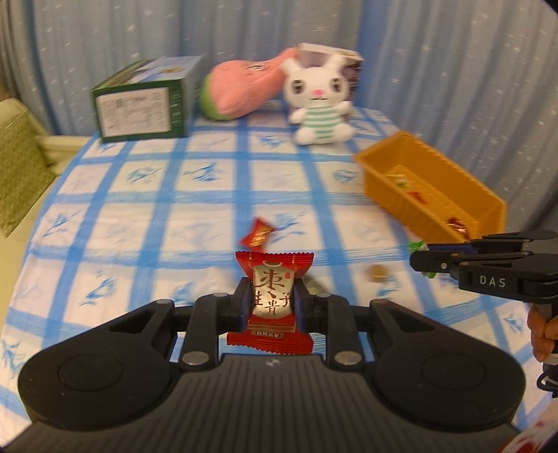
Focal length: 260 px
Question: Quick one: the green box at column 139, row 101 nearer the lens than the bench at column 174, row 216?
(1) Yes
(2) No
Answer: 2

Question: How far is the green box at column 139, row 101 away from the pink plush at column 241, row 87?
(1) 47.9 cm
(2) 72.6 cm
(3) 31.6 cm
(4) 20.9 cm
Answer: 4

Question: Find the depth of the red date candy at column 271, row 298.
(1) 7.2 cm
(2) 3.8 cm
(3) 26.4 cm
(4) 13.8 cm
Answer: 4

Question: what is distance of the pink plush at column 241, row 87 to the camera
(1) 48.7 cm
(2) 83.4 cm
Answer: 1

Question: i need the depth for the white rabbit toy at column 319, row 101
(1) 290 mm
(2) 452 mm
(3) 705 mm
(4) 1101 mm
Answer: 2

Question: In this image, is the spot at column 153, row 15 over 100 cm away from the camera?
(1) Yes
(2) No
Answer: 2

